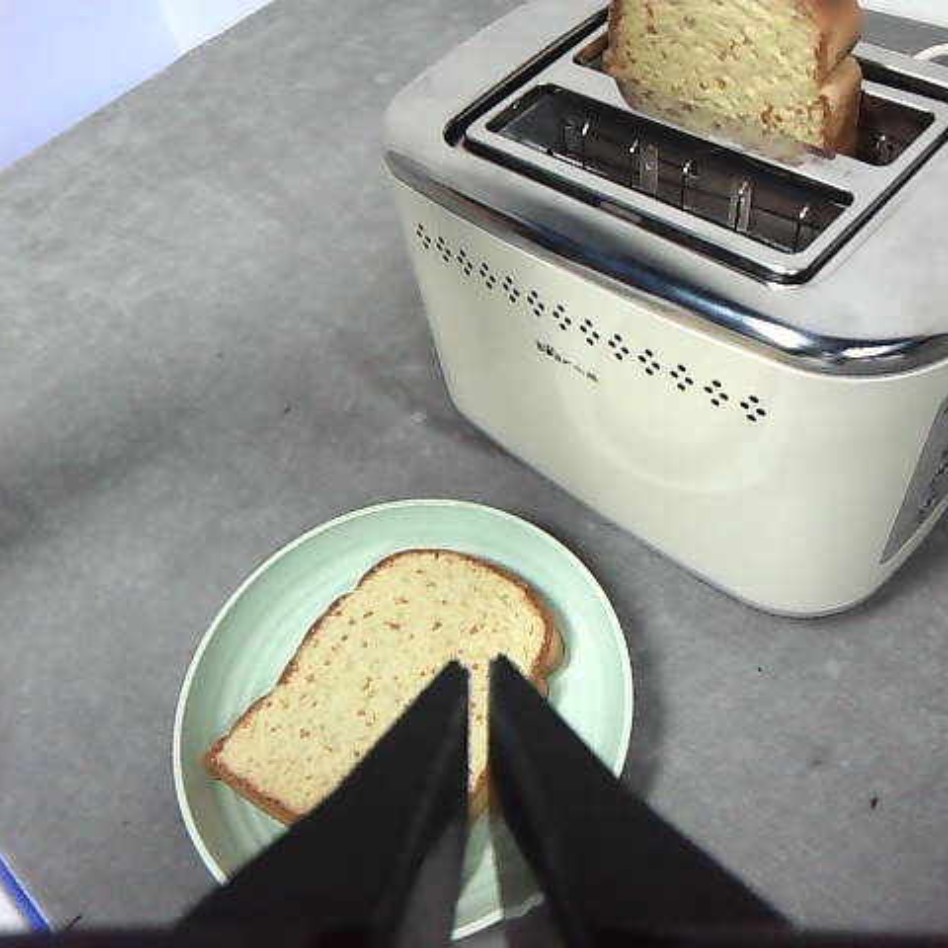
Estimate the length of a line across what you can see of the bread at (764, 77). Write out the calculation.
True size ≈ 9.8 cm
Edges: (613, 77), (860, 77)
Size in pixels = 860 − 613 = 247 px
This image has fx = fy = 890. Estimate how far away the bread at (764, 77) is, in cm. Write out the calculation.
Depth = focal length × true size ÷ size in pixels = 890 × 9.8 ÷ 247 = 35.3 cm
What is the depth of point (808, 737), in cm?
37.1
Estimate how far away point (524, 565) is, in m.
0.420
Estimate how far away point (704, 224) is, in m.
0.301
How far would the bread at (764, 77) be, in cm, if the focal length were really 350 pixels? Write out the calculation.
Depth = focal length × true size ÷ size in pixels = 350 × 9.8 ÷ 247 = 13.9 cm
